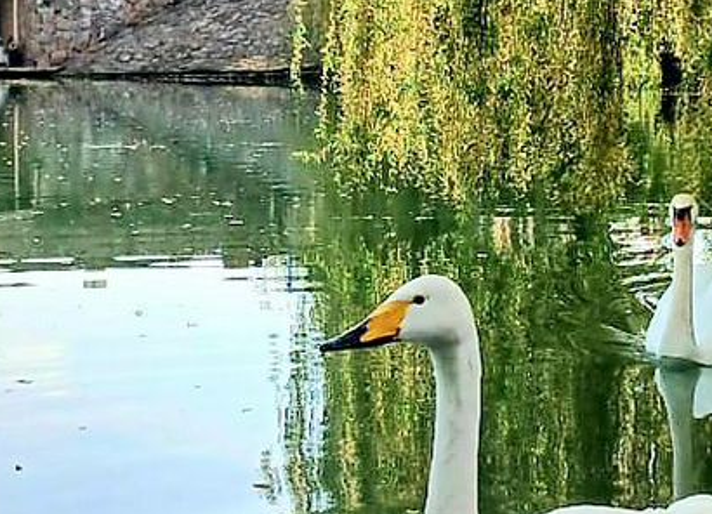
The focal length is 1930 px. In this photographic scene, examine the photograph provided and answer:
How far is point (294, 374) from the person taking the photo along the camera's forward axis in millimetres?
9630

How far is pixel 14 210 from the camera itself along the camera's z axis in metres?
17.3

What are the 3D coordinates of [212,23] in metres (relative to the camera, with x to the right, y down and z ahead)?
(-3.25, -5.30, 44.08)

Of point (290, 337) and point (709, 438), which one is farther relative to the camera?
point (290, 337)

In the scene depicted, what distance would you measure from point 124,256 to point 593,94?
677 centimetres

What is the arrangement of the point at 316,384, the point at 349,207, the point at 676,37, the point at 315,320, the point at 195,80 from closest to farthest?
the point at 676,37
the point at 316,384
the point at 315,320
the point at 349,207
the point at 195,80

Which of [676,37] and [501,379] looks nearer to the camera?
[676,37]

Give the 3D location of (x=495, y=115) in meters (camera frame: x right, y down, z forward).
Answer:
(0.60, -0.60, 8.26)

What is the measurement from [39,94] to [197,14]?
8.27m

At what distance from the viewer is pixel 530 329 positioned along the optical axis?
10737 millimetres

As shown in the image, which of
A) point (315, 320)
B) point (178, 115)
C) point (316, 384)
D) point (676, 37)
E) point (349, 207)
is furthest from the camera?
point (178, 115)

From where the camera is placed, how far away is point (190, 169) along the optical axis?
69.9ft

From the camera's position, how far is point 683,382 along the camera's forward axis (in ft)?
31.0

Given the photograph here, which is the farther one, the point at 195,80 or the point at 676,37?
the point at 195,80

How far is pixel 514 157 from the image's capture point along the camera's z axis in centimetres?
831

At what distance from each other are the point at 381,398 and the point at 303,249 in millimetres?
5512

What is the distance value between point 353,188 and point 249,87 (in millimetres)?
21881

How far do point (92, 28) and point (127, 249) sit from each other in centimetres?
3180

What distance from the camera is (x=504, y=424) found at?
8531mm

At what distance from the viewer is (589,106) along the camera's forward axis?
795 cm

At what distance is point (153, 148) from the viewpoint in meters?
24.0

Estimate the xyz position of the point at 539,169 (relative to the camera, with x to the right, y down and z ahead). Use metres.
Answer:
(0.79, -0.38, 8.32)

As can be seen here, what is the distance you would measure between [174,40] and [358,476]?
37.0m
